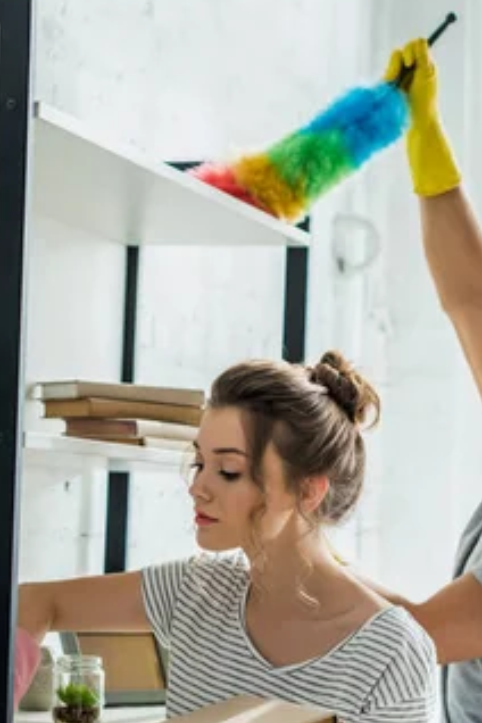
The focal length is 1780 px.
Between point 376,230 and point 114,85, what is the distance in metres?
1.03

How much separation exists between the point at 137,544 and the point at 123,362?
30 centimetres

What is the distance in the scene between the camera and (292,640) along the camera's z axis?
186 centimetres

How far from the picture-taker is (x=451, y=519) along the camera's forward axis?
3.45 m

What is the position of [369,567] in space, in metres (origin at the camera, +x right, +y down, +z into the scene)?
(0.26, 0.41, 3.54)

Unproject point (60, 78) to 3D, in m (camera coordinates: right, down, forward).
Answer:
(-0.24, -0.38, 2.42)

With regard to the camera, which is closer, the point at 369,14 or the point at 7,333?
the point at 7,333

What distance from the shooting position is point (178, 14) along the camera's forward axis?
2809 millimetres

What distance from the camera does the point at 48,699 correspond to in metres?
2.08

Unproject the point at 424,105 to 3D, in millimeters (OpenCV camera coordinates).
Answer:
(252, -352, 2482)

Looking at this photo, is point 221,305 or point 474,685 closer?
point 474,685

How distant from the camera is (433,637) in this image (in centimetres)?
209

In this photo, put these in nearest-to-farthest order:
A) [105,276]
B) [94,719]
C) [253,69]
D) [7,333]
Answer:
[7,333] → [94,719] → [105,276] → [253,69]

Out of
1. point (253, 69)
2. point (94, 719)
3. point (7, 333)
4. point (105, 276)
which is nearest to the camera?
point (7, 333)

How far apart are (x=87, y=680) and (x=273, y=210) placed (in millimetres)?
678

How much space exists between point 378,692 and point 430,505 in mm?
1707

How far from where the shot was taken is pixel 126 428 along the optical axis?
1.99 m

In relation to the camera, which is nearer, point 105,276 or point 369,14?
point 105,276

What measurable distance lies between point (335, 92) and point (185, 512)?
0.95 m

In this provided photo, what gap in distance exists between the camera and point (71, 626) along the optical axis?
198 centimetres

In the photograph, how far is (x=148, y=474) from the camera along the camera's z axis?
9.25ft

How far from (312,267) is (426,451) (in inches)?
17.9

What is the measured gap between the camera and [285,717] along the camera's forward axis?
163cm
